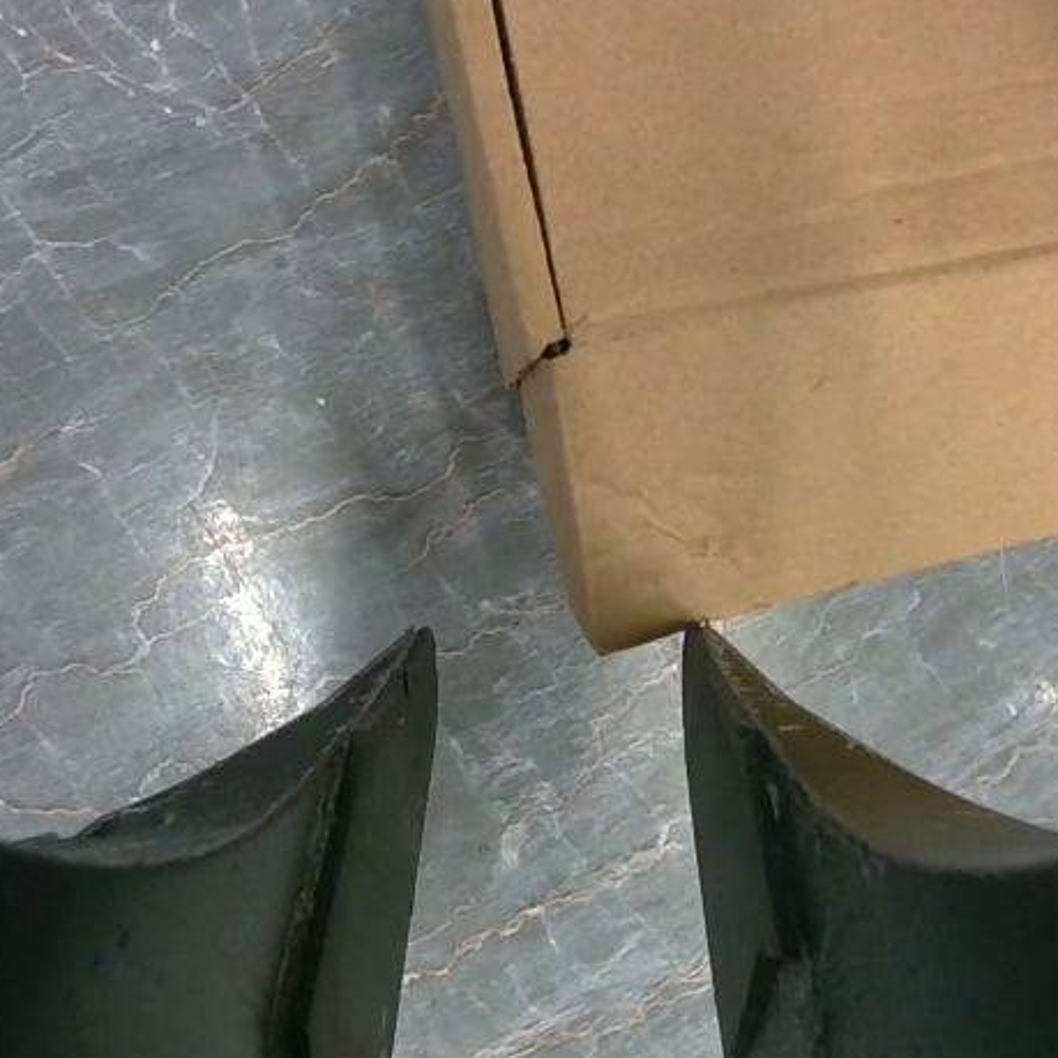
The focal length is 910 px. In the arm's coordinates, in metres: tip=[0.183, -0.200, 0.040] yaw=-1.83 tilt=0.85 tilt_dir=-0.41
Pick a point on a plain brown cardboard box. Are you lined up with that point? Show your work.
Plain brown cardboard box: pixel (881, 277)
Going straight down, the gripper lands at: (531, 632)
Offset right in the picture ~ 0.045 m
Offset up in the picture ~ 0.057 m
Picture right, in the arm's axes = (cos(yaw), sin(yaw)) = (cos(-1.83), sin(-1.83)) = (-0.256, -0.967)
Picture up, in the arm's axes = (-sin(yaw), cos(yaw)) = (0.967, -0.256)
Move = offset right * picture right + offset up * picture up = 0.045 * (-0.256, -0.967) + 0.057 * (0.967, -0.256) = (0.044, -0.058) m
New position = tip + move = (0.183, -0.200) + (0.044, -0.058) = (0.227, -0.258) m
Length of the move = sqrt(0.044**2 + (-0.058)**2) = 0.073 m
Lined up (within 0.02 m)? 0.073 >= 0.02, so no
